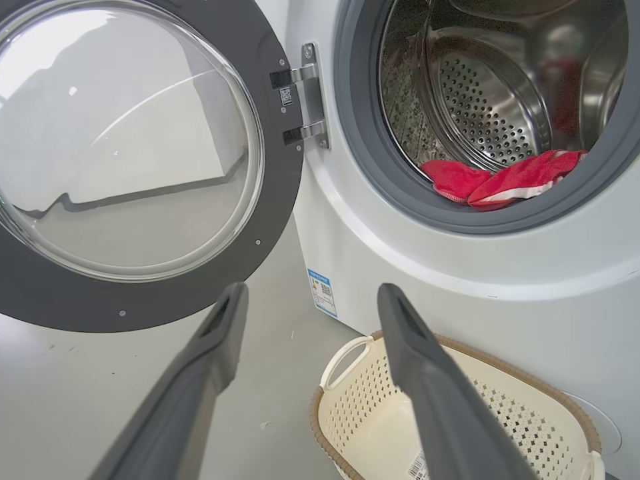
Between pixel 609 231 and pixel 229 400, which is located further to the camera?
pixel 229 400

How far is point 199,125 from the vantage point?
397 millimetres

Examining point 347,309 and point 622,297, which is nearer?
point 622,297

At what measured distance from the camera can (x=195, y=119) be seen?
1.287 feet

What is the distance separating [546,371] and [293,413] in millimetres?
375

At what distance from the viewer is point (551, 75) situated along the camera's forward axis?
0.542 metres

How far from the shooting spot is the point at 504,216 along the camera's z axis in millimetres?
356

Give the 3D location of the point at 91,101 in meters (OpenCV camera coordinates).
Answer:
(-0.246, -0.149, 0.328)

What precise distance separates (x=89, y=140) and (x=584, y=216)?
505 millimetres

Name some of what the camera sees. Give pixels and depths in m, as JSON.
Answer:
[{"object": "door hinge", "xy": [309, 93], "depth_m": 0.460}]

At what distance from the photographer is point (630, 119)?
0.248 metres

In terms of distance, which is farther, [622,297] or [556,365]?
[556,365]

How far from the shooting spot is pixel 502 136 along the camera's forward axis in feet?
2.075

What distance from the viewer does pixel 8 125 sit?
0.942ft

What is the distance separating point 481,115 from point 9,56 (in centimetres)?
71.1

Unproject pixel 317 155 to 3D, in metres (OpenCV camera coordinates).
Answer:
(-0.005, -0.136, 0.521)

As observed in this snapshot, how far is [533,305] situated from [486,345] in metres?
0.098

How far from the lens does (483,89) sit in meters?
0.618
